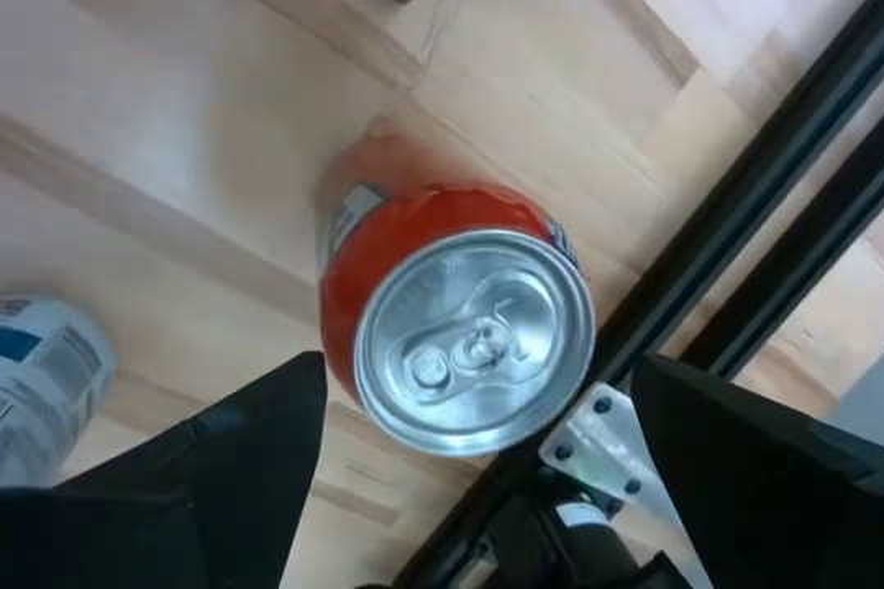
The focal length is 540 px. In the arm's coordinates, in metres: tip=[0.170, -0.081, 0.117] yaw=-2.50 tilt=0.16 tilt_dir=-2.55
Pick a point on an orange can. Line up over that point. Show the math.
Orange can: pixel (458, 333)
Going straight down, the gripper lands at: (489, 365)
Offset right in the image ~ -0.006 m
Offset up in the image ~ 0.008 m
Image right, in the arm's axes = (cos(yaw), sin(yaw)) = (cos(-2.50), sin(-2.50)) = (-0.801, -0.598)
Image up, in the arm's axes = (-sin(yaw), cos(yaw)) = (0.598, -0.801)
Move = offset right * image right + offset up * image up = -0.006 * (-0.801, -0.598) + 0.008 * (0.598, -0.801) = (0.010, -0.003) m
Goal = tip + move = (0.170, -0.081) + (0.010, -0.003) = (0.180, -0.084) m
Length of the move = sqrt(0.010**2 + (-0.003)**2) = 0.010 m
Lined up before the move (within 0.02 m)? 0.010 < 0.02, so yes
